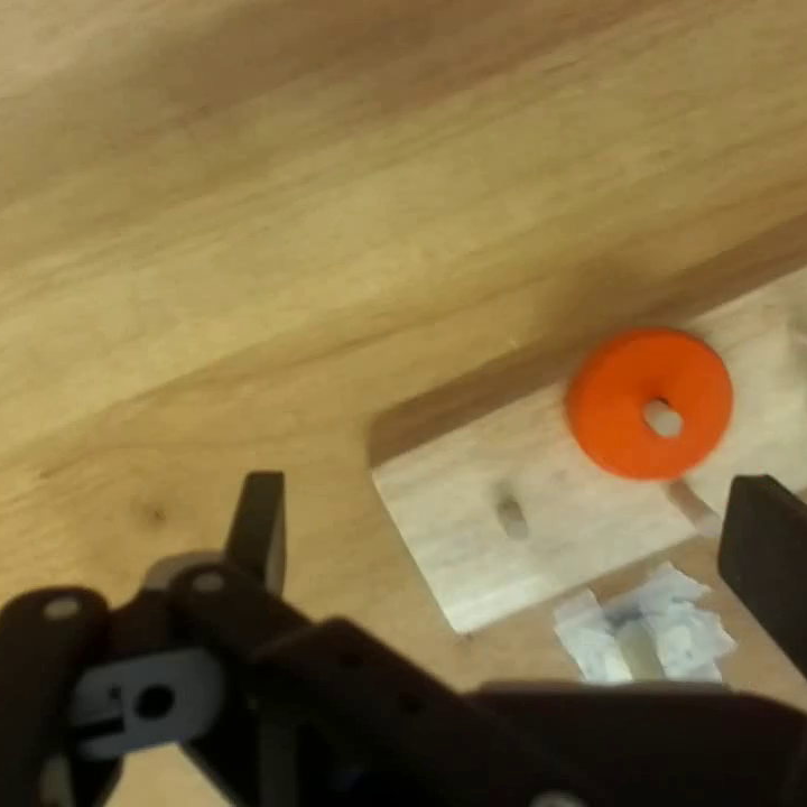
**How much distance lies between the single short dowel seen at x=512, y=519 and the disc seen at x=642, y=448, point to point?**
37 mm

